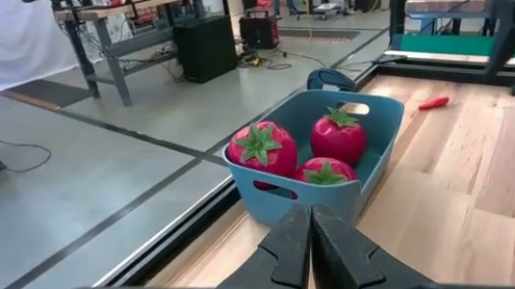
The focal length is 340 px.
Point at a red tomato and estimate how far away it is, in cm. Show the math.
Position in the image: (337, 132)
Edges: (312, 129), (365, 143)
Apparent span = sqrt((365 - 312)^2 + (143 - 129)^2) = 55 px
True span: about 6.6 cm
Distance = focal length * true span / apparent span = 340 * 6.6 / 55 = 40.8 cm
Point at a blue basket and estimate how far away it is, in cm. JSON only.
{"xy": [344, 196], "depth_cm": 28.3}
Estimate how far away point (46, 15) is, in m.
4.208
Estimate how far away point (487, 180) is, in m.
0.387
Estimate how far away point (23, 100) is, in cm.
387.2
